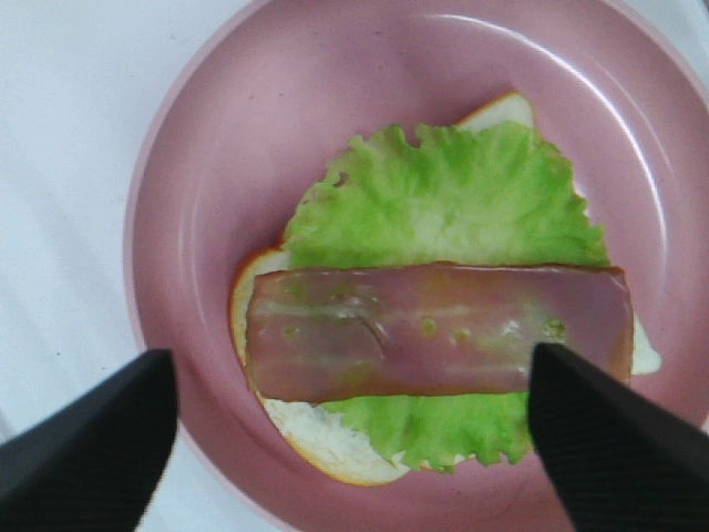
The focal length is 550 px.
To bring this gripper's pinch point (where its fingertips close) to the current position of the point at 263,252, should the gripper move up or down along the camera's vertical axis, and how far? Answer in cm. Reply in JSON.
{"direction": "up", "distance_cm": 2.8}

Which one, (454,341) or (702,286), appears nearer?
(454,341)

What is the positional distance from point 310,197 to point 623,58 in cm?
11.5

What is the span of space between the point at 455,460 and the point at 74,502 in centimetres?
13.7

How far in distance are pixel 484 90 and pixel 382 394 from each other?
0.377ft

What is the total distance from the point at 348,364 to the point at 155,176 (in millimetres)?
91

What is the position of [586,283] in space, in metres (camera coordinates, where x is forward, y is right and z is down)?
(0.178, 0.076, 0.013)

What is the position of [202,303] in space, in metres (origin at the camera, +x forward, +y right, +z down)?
(0.203, -0.056, 0.023)

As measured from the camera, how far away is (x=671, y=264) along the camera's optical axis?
20.1 cm

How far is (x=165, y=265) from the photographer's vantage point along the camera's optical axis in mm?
196

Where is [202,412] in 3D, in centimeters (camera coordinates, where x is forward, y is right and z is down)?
(19.5, -5.3, 6.1)

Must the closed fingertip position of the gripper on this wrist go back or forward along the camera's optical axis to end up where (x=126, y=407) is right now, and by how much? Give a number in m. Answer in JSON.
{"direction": "back", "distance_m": 0.025}

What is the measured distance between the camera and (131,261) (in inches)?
7.29

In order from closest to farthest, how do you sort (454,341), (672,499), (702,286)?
(672,499) < (454,341) < (702,286)

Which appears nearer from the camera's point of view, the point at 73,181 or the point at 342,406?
the point at 342,406

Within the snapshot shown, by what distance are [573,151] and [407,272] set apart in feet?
0.264

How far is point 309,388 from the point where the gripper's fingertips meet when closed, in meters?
0.058

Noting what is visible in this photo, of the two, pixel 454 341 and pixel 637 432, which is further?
pixel 454 341

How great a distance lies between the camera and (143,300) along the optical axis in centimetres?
18.9

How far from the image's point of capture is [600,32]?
0.183 metres

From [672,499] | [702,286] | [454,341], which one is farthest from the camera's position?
[702,286]

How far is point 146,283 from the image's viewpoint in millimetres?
190

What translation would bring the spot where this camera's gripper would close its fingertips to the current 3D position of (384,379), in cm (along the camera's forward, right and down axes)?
(5.2, 1.0, 1.2)

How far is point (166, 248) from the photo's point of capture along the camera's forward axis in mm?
197

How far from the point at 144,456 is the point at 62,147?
151mm

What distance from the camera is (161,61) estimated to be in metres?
0.209

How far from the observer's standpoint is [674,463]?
74mm
